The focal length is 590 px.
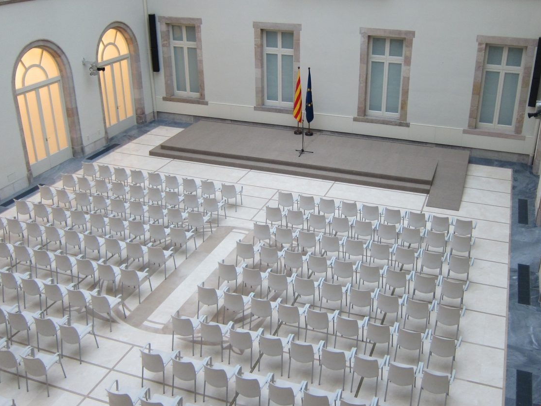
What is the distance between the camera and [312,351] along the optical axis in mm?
8032

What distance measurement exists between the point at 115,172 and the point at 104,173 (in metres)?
0.38

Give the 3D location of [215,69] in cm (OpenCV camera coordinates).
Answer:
(-173, -418, 1854)

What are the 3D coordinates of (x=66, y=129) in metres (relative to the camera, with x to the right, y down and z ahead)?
(-5.60, -2.01, 16.44)

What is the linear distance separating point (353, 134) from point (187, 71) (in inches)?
230

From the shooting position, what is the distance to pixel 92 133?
17.1 metres

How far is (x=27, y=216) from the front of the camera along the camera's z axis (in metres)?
13.3

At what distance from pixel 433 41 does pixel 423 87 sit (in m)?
1.27

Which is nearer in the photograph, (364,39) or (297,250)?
(297,250)

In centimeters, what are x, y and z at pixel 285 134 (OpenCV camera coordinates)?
(45, -204, 1758)

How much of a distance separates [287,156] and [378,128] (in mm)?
3089

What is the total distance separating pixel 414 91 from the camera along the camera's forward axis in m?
16.4

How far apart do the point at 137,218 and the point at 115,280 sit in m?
2.29

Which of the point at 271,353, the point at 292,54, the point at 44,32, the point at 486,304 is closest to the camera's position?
the point at 271,353

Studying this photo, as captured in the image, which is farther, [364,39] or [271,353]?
[364,39]

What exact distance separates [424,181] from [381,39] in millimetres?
4701

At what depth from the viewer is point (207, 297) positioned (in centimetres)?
944

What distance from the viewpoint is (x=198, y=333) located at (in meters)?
9.28

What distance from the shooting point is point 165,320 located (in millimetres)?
9794

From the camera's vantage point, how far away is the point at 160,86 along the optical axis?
19455 millimetres

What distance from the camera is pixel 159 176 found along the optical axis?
550 inches

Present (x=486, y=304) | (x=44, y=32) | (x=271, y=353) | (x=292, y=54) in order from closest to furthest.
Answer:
(x=271, y=353) → (x=486, y=304) → (x=44, y=32) → (x=292, y=54)
